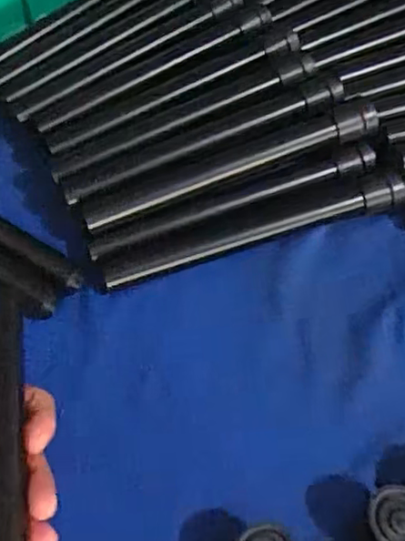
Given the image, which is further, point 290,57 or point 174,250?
point 290,57

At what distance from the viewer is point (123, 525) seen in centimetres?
38.2

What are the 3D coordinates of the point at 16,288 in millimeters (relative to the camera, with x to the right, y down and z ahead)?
(-140, 13, 450)

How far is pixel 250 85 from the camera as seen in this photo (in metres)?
0.509

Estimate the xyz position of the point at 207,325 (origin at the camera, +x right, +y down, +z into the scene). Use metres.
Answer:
(0.003, 0.039, 0.446)

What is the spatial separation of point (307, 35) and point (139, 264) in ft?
0.897

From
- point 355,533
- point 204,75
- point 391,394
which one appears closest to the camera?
point 355,533

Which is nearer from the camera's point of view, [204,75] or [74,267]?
[74,267]

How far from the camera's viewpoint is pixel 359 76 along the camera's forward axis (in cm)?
52.3

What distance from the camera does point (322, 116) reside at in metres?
0.489

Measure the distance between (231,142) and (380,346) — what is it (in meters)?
0.188

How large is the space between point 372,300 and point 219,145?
0.164 m

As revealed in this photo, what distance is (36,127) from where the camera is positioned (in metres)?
0.499

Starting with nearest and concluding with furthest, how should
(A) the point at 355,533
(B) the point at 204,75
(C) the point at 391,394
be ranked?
1. (A) the point at 355,533
2. (C) the point at 391,394
3. (B) the point at 204,75

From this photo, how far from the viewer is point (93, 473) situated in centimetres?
39.9

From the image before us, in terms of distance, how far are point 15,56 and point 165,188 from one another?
0.207 m

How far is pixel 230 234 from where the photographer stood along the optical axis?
0.469m

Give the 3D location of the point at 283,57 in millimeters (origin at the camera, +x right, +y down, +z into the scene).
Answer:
(73, -189, 526)

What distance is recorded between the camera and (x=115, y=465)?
402 millimetres

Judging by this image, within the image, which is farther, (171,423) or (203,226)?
(203,226)

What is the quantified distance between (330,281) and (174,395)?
144mm

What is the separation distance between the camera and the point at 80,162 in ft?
1.550

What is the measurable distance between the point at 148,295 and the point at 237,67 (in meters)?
0.221
